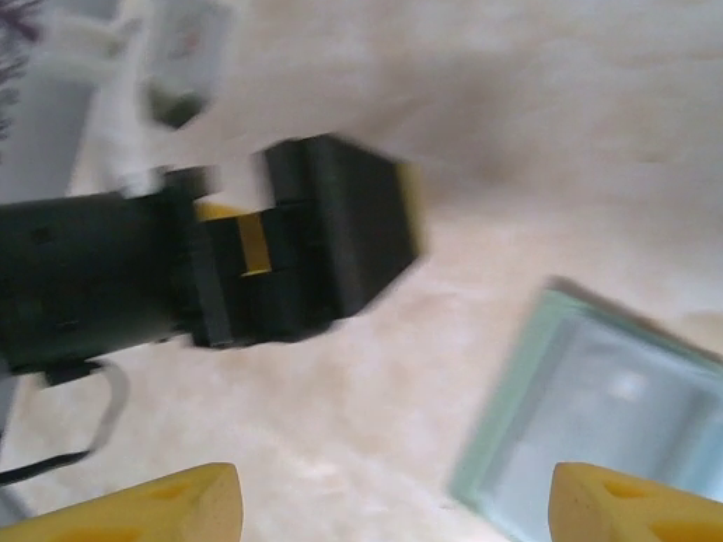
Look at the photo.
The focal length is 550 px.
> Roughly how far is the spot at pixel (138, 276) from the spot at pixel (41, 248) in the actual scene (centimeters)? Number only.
2.8
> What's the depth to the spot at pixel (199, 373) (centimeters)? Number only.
37.1
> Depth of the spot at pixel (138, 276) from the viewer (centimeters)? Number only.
18.5
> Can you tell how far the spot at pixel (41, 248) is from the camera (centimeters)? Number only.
17.1
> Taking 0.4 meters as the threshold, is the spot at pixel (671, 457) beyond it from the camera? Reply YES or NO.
NO
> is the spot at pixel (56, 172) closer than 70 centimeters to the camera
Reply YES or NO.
YES
